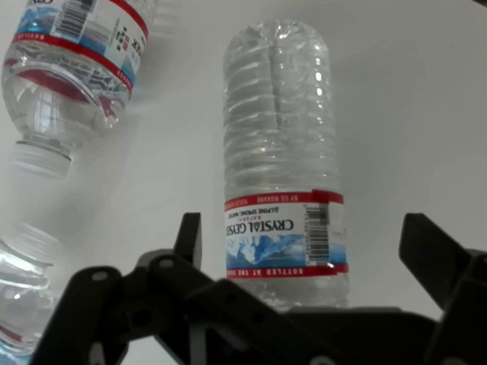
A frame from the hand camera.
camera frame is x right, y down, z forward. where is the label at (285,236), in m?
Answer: [0.025, 0.024, 0.178]
